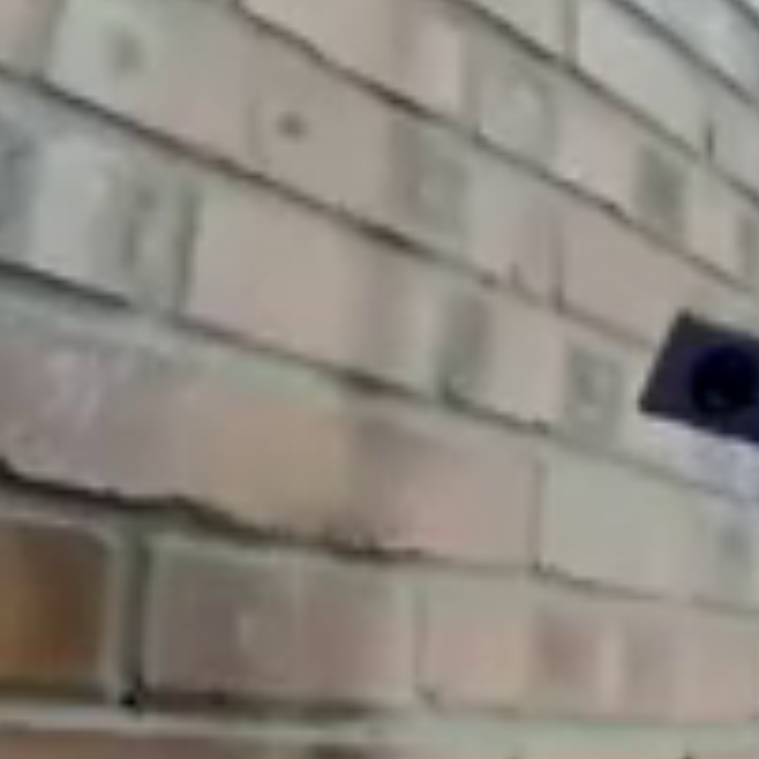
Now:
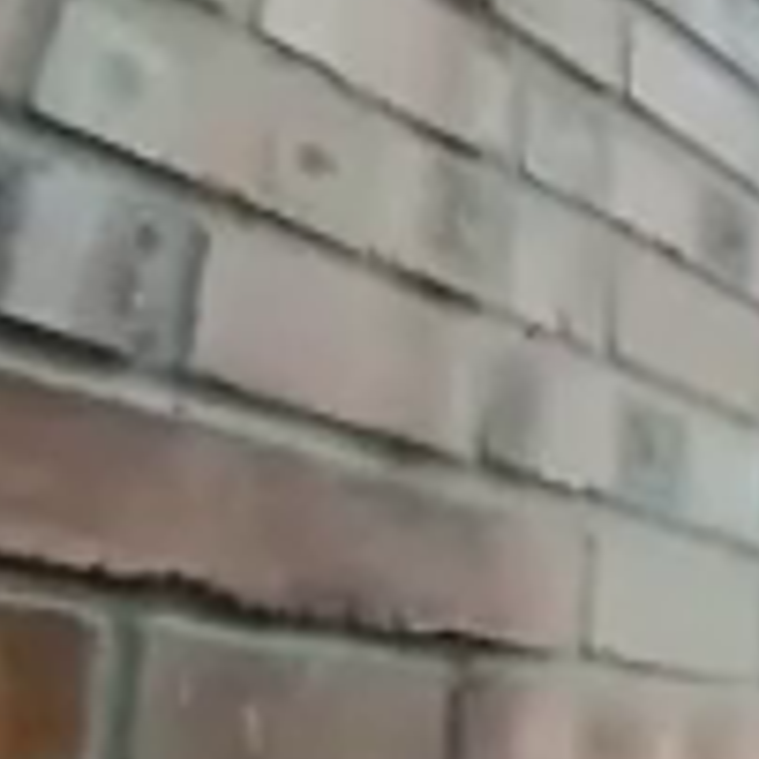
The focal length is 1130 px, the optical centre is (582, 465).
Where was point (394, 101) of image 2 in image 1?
[360, 70]
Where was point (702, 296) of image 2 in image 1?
[639, 248]
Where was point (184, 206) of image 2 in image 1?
[178, 169]
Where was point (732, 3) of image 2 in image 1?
out of view
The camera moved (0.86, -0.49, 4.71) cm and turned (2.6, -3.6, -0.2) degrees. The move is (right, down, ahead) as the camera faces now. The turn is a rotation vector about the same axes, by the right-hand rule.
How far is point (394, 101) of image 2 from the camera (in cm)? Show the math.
In image 1: (360, 70)
Lens distortion: too large to triangulate
Depth ≈ 40.0 cm
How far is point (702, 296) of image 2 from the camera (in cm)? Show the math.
In image 1: (639, 248)
Lens distortion: small
With the camera's turn undone = (639, 248) rotated by (-2.6, 3.6, 0.2) degrees = (710, 300)
Disparity in x = 710 − 702 = 8 px, too small to triangulate
Depth ≈ 52.8 cm
